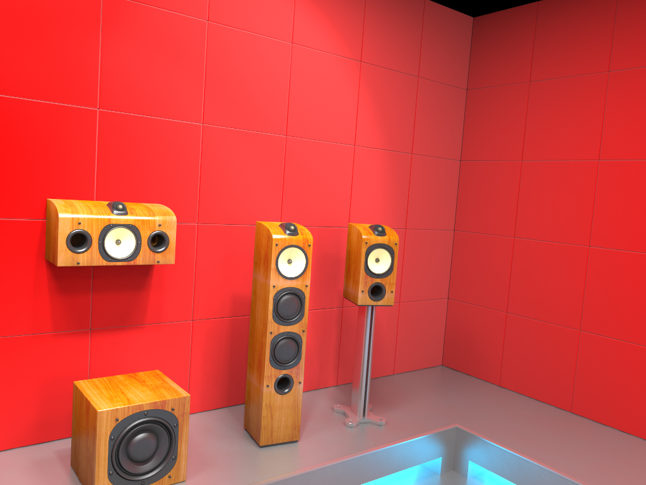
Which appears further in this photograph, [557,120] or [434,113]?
[434,113]

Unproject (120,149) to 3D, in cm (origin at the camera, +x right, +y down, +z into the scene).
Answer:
(-93, -42, 256)

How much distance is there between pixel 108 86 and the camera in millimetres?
2503

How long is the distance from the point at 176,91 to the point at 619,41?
7.99 feet

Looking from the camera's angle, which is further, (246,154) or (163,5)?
(246,154)

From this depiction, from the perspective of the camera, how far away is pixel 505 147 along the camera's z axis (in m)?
3.71

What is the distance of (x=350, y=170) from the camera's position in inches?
134

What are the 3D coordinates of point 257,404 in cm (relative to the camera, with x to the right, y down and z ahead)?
(-31, 76, 264)

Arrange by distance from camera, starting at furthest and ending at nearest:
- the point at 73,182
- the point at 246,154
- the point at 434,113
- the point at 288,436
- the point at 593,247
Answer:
the point at 434,113 → the point at 593,247 → the point at 246,154 → the point at 288,436 → the point at 73,182

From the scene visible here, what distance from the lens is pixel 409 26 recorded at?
3.56 m

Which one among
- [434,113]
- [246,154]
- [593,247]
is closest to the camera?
[246,154]

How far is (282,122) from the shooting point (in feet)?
10.1

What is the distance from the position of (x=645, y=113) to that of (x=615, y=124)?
161mm

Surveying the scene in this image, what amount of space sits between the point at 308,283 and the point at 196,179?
2.58ft

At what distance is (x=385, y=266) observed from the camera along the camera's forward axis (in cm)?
290

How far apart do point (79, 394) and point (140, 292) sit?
610 mm

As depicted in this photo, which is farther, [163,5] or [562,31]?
[562,31]

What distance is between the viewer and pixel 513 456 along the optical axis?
275 cm

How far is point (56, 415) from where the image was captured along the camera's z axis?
2.52 meters

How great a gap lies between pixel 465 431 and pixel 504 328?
3.16ft

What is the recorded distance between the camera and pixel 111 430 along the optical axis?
6.76 feet

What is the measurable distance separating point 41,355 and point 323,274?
157 centimetres

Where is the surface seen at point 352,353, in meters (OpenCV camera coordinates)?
(0.19, 0.71, 3.58)
